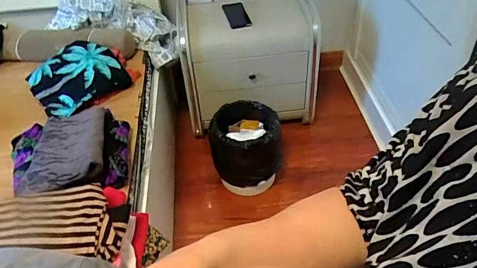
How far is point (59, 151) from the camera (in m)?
0.904
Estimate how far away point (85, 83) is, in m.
1.158
